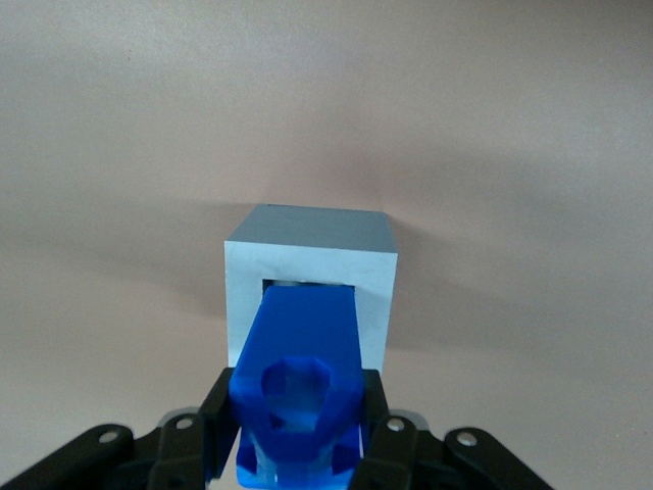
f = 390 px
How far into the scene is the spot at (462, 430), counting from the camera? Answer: Around 10.5 cm.
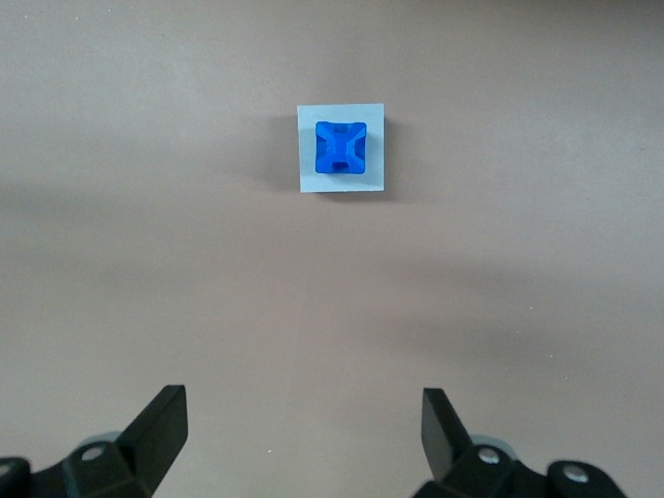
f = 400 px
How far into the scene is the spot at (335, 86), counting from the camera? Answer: Around 48.4 cm.
